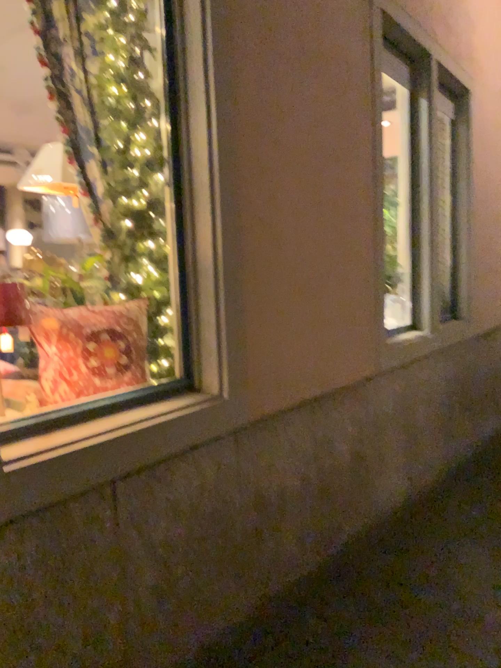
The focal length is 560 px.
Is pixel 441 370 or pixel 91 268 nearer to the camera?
pixel 91 268

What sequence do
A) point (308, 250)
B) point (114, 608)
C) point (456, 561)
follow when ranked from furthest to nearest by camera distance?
point (456, 561)
point (308, 250)
point (114, 608)

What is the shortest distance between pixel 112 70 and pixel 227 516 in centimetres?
176

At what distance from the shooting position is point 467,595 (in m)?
2.63

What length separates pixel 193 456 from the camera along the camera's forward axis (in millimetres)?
2016

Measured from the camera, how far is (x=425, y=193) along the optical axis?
432 centimetres

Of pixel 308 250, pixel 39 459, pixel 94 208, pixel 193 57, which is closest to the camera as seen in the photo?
pixel 39 459

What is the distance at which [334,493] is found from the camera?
9.39 feet

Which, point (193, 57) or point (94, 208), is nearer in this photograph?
point (193, 57)

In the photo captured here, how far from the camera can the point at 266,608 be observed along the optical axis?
7.77 feet

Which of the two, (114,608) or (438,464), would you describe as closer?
(114,608)

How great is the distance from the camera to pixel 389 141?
13.2 ft

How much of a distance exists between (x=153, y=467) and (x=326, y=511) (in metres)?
1.26

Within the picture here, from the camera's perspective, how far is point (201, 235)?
7.08ft

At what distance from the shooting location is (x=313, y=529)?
268 cm

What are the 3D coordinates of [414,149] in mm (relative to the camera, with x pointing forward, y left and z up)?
(4234, -1256, 1350)

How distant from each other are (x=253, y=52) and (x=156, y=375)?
4.56ft

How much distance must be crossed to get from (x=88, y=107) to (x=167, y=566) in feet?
5.79

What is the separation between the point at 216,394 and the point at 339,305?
41.8 inches

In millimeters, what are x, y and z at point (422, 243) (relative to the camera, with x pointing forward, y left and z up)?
(4340, -1348, 653)

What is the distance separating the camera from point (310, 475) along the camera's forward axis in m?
2.68

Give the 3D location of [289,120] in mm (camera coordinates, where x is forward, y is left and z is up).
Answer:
(2549, -184, 944)

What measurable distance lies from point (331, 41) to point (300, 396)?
1811 mm
